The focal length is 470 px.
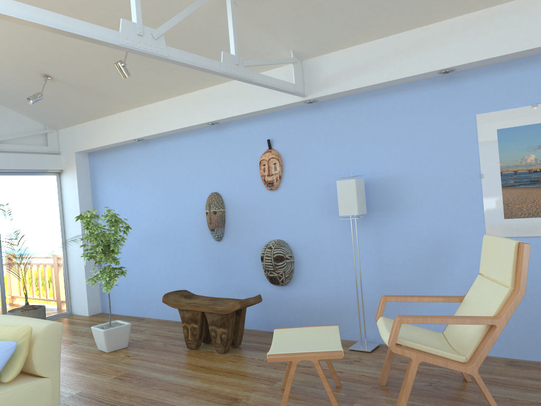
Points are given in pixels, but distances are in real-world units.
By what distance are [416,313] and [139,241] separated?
11.6 ft

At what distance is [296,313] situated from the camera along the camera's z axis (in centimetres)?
459

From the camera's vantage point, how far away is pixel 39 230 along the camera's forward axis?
20.5 feet

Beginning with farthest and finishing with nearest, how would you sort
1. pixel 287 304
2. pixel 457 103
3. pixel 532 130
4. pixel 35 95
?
pixel 35 95 > pixel 287 304 > pixel 457 103 > pixel 532 130

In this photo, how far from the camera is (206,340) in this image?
453 cm

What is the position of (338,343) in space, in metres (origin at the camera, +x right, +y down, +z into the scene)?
(0.43, 0.88, 2.95)

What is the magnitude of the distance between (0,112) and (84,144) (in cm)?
107

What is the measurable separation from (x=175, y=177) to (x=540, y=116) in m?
3.72

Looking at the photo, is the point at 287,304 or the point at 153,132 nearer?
the point at 287,304

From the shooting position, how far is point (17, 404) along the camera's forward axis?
2.80m

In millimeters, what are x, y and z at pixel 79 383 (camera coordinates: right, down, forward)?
(-1528, 1443, 3748)

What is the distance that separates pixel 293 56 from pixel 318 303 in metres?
2.27

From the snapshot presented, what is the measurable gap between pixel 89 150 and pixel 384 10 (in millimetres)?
4302

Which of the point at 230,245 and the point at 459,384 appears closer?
the point at 459,384

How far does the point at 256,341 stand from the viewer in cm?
449

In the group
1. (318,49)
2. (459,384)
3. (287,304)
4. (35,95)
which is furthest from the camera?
(35,95)

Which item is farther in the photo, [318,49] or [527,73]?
[318,49]

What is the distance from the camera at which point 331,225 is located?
4.33m

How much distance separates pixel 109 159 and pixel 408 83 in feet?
13.2

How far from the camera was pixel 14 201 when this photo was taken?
5999mm

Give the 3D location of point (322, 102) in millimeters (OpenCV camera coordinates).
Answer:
(475, -923, 4318)

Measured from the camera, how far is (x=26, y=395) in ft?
9.34

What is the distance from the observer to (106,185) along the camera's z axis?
623cm
